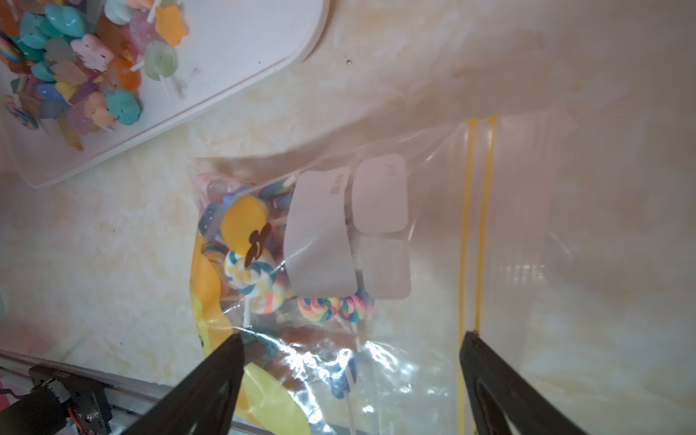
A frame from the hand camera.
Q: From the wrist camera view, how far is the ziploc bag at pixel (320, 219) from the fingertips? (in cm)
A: 4.9 cm.
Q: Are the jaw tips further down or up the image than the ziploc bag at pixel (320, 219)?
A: Down.
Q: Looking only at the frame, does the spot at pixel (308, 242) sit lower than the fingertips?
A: No.
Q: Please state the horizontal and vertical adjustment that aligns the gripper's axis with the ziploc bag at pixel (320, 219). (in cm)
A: Left: 1.3 cm; up: 4.0 cm.
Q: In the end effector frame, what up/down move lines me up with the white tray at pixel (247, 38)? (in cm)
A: Up: 10.8 cm.
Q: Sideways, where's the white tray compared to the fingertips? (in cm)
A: Left: 6.2 cm.
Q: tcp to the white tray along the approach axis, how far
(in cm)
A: 10.9 cm.
